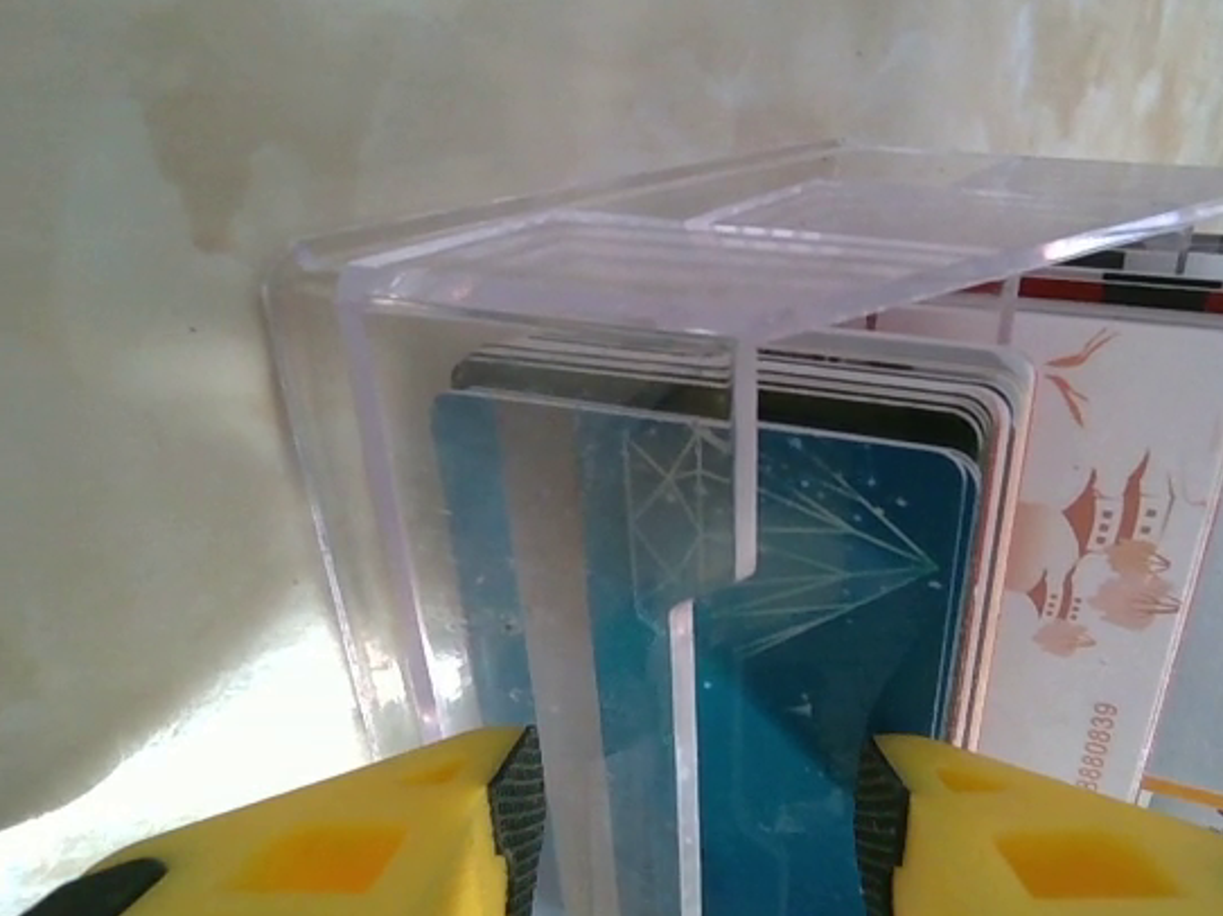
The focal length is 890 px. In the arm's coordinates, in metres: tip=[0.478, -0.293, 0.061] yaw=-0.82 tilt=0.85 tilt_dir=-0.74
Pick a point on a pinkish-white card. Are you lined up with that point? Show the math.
Pinkish-white card: pixel (1113, 558)
Where the gripper would land if it went straight down: (674, 757)
Offset right in the picture ≈ 0.045 m
Offset up in the picture ≈ 0.016 m
Picture right, in the arm's axes = (cos(yaw), sin(yaw)) = (cos(-0.82), sin(-0.82)) = (0.682, -0.731)
Picture up, in the arm's axes = (-sin(yaw), cos(yaw)) = (0.731, 0.682)
Move = offset right × picture right + offset up × picture up = 0.045 × (0.682, -0.731) + 0.016 × (0.731, 0.682) = (0.042, -0.022) m
New position = tip + move = (0.478, -0.293) + (0.042, -0.022) = (0.520, -0.315) m
Distance to move = √(0.042² + (-0.022)²) = 0.047 m
Lined up (within 0.02 m)? 0.047 ≥ 0.02, so no
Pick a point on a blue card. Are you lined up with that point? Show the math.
Blue card: pixel (847, 644)
Where the gripper would land if it went straight down: (674, 757)
Offset right in the picture ≈ 0.009 m
Offset up in the picture ≈ 0.017 m
Picture right, in the arm's axes = (cos(yaw), sin(yaw)) = (cos(-0.82), sin(-0.82)) = (0.682, -0.731)
Picture up, in the arm's axes = (-sin(yaw), cos(yaw)) = (0.731, 0.682)
Move = offset right × picture right + offset up × picture up = 0.009 × (0.682, -0.731) + 0.017 × (0.731, 0.682) = (0.019, 0.005) m
New position = tip + move = (0.478, -0.293) + (0.019, 0.005) = (0.497, -0.288) m
Distance to move = √(0.019² + 0.005²) = 0.01965 m
Lined up (within 0.02 m)? 0.01965 < 0.02, so yes
